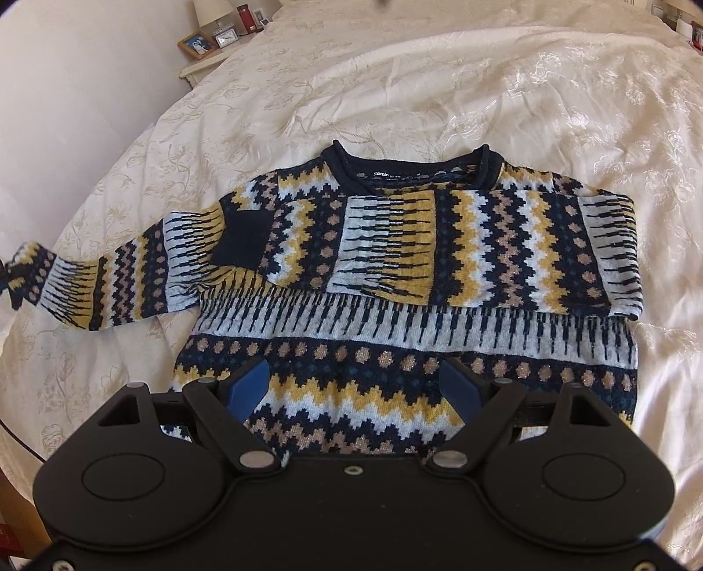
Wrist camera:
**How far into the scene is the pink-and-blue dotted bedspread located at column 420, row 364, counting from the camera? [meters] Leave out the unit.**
not in this picture

**depth of pixel column 587, row 193
[meters] Leave out the unit.**
0.261

**I want to know how far the cream bedspread located at column 483, row 88 is from the camera. [meters] Leave out the unit.**
0.382

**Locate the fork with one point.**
not found

